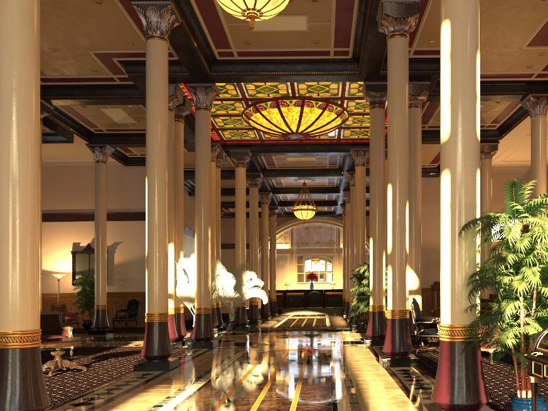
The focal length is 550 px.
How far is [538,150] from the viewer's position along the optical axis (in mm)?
12918

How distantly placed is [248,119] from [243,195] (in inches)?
132

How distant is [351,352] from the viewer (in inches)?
417

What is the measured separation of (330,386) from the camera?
6767mm

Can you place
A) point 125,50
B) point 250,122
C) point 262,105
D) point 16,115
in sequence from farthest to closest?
1. point 250,122
2. point 262,105
3. point 125,50
4. point 16,115

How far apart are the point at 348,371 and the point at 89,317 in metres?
15.3

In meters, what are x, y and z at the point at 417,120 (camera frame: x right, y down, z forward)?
(3.21, -1.89, 12.45)

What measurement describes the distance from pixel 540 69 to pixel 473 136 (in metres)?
9.12

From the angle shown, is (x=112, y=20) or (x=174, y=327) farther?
(x=174, y=327)

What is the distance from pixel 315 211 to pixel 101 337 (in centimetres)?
1127

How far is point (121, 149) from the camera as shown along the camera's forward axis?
65.1 ft

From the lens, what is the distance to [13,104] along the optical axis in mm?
5162

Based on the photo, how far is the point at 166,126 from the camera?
944 centimetres

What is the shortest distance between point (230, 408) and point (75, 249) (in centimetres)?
1730

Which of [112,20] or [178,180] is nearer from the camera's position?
[112,20]

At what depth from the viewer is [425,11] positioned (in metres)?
10.2

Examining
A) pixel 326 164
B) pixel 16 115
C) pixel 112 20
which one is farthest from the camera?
pixel 326 164

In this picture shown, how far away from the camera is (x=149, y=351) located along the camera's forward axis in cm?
871

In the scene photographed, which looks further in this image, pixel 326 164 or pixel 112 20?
pixel 326 164

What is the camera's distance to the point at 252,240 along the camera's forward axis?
21.5 metres

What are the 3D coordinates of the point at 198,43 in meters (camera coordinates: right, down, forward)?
(-1.46, -3.04, 11.31)

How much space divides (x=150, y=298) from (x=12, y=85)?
4.50 metres

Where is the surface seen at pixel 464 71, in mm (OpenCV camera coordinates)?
(1647, -1160, 4844)
